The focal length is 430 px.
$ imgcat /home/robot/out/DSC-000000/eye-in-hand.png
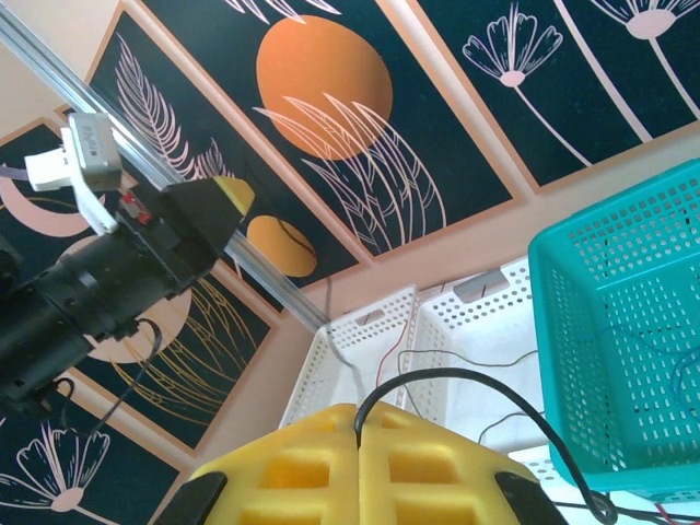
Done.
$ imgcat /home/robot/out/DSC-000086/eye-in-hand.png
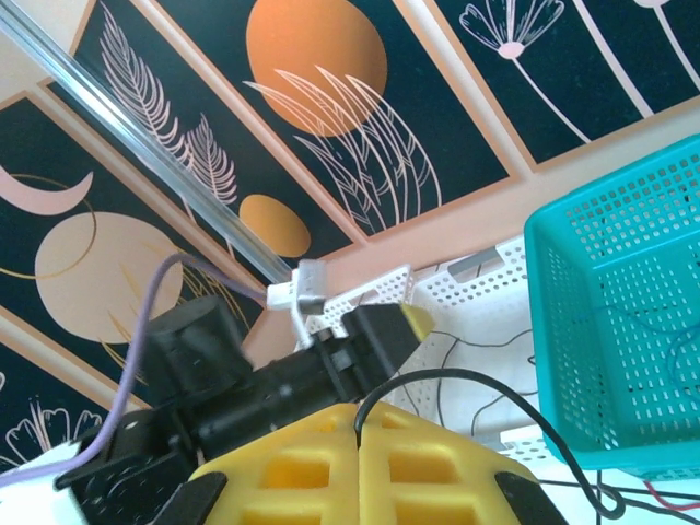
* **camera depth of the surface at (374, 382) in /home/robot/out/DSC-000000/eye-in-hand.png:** 77 centimetres
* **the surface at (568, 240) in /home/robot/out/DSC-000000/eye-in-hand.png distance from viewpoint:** 56 centimetres
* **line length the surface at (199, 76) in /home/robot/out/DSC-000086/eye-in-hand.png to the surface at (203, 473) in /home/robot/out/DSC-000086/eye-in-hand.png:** 80 centimetres
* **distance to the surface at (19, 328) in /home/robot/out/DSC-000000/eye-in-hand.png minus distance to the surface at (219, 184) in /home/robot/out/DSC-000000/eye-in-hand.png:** -7 centimetres
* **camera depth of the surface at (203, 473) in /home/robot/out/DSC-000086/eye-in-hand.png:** 6 centimetres
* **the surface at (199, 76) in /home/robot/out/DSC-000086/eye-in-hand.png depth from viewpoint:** 74 centimetres
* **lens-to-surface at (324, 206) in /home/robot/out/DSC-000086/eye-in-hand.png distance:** 85 centimetres
